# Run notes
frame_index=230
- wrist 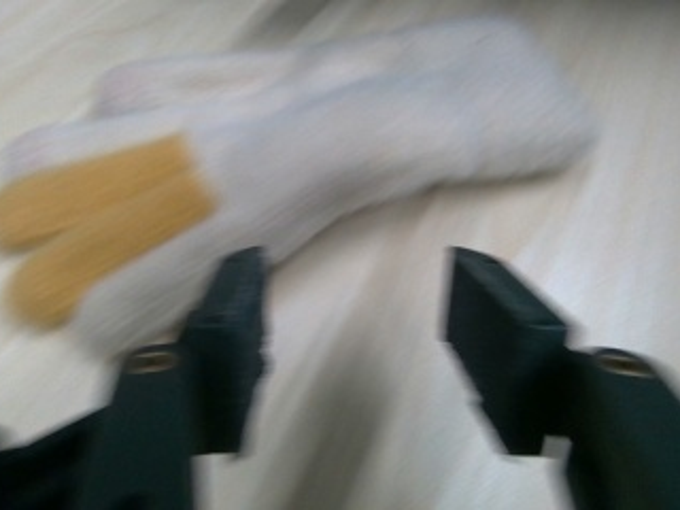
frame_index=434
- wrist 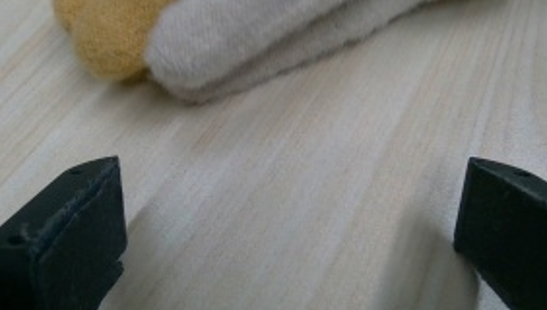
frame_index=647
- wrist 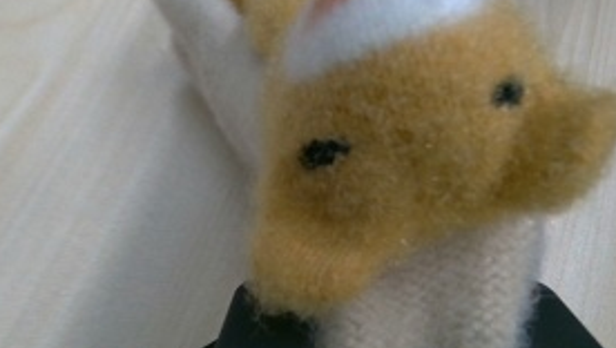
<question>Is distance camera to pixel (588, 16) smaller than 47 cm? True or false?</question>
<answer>true</answer>
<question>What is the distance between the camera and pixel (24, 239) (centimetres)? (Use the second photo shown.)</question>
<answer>About 5.9 cm.</answer>
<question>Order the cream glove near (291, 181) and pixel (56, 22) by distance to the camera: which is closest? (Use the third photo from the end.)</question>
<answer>The cream glove near (291, 181) is nearer.</answer>
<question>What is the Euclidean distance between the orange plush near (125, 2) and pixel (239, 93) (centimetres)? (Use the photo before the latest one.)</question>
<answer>Around 4.0 cm.</answer>
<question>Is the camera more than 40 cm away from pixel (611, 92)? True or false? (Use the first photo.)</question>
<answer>false</answer>
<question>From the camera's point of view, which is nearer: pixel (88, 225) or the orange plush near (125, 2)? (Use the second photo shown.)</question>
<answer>Pixel (88, 225) is closer to the camera.</answer>
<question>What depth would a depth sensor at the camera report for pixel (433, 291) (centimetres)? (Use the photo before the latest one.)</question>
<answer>Pixel (433, 291) sits about 10.1 cm away.</answer>
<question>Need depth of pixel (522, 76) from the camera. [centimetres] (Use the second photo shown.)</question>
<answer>Pixel (522, 76) sits about 13.3 cm away.</answer>
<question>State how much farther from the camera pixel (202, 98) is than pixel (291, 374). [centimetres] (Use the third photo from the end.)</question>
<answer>Roughly 4.2 cm.</answer>
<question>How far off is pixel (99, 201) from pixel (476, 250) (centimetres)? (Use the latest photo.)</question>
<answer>That's roughly 11.3 cm.</answer>
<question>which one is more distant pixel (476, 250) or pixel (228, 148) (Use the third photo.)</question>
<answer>I think pixel (228, 148).</answer>
